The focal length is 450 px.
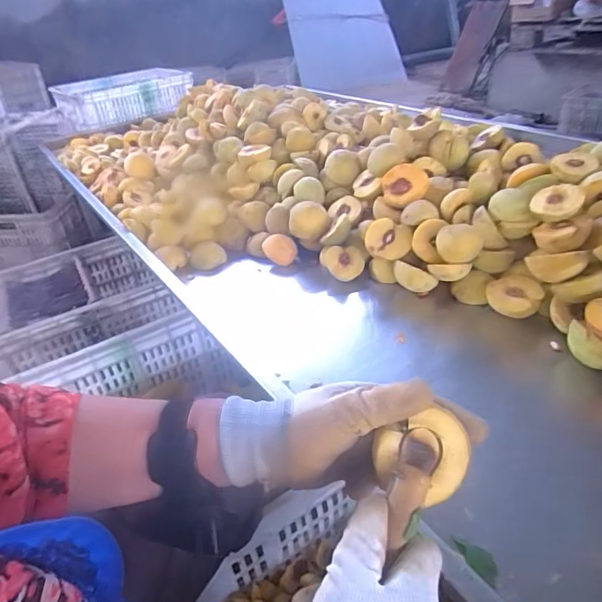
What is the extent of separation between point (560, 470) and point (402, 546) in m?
0.28

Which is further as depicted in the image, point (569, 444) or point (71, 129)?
point (71, 129)

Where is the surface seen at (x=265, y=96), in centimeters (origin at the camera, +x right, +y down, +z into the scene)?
(-9.4, -53.0, 119.0)

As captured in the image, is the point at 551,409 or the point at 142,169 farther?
the point at 142,169

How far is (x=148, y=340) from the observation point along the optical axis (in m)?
0.90

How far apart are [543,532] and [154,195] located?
97.2 centimetres

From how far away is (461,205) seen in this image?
0.73 m

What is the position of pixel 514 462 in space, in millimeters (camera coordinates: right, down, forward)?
(220, 166, 468)

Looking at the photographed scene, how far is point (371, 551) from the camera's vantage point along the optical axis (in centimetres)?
25.2

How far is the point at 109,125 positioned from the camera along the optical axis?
1654 mm

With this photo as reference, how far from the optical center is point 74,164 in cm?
127.5

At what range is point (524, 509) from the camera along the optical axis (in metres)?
0.42

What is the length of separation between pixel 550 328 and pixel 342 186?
0.45 metres

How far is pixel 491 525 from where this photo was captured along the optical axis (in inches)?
16.15

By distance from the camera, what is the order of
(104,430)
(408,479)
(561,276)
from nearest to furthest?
(408,479) < (104,430) < (561,276)

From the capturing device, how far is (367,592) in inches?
9.13

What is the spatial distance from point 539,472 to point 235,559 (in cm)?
36.0

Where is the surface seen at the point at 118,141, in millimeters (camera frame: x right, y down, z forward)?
(-567, -496, 1413)

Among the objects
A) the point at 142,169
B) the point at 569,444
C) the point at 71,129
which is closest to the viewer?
the point at 569,444

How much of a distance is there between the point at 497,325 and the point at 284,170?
51.7cm

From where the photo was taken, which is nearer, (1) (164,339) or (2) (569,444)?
(2) (569,444)

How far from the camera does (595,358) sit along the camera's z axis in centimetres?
53.6

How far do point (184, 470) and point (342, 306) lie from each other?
17.80 inches
